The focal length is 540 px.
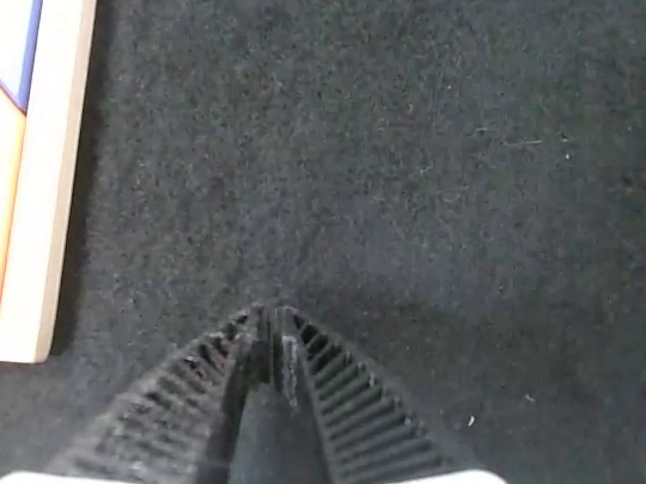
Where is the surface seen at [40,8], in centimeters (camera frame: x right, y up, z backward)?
(-7.4, 6.1, -14.0)

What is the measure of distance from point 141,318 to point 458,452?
83 mm

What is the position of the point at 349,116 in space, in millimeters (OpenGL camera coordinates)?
(7, 33, -143)

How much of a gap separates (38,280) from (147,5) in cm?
7.7

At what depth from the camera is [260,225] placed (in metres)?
0.139

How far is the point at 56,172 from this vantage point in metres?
0.136

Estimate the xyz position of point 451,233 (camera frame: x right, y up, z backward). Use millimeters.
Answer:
(33, 2, -140)

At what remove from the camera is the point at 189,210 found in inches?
5.43

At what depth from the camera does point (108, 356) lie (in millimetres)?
134

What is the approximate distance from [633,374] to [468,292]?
46 millimetres

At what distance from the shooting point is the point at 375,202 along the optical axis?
0.141 metres

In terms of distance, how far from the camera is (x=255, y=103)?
0.142m

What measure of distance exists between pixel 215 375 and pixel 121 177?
0.212 feet

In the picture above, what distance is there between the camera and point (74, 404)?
13.3 cm

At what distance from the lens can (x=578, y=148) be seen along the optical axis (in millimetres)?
144

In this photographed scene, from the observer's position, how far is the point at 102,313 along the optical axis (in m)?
0.135

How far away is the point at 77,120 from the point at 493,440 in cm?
13.3

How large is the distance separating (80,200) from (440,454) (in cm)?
10.6
